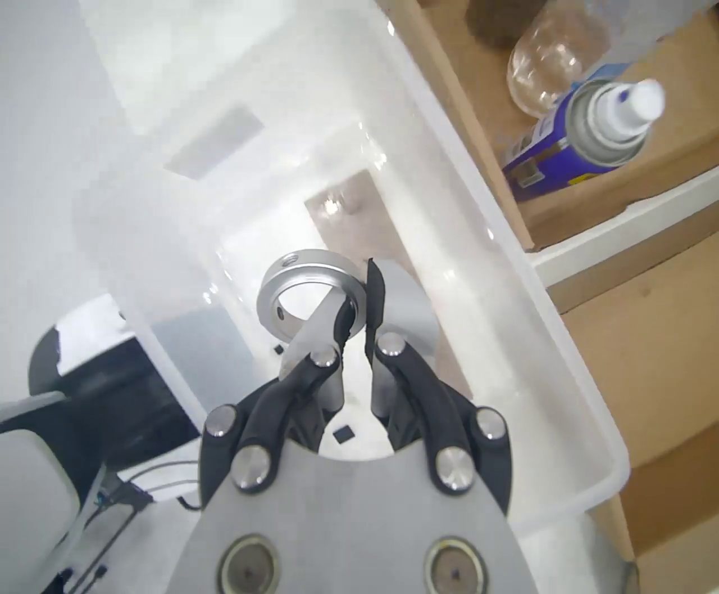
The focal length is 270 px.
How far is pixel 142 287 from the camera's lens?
163 mm

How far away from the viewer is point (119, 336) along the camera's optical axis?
2.124 feet

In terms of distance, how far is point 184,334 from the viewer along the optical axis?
0.173 metres

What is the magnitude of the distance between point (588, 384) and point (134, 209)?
0.280 meters

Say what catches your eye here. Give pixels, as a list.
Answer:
- clear plastic bin (506, 271)
- silver metal ring (307, 286)

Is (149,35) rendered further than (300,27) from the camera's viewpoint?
Yes

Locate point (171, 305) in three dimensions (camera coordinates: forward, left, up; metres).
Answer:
(0.178, 0.126, -0.013)

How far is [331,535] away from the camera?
4.9 centimetres

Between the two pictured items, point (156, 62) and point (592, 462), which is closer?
point (592, 462)

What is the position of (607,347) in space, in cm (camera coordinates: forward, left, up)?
(21.7, -21.3, -5.2)

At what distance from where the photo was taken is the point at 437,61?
0.471ft

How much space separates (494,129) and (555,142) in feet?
0.299

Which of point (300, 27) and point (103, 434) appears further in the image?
point (103, 434)

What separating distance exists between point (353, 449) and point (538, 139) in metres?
0.274

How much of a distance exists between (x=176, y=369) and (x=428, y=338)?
0.465ft

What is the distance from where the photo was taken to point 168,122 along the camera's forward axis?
129 mm

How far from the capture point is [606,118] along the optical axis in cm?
10.8

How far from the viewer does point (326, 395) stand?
0.085m
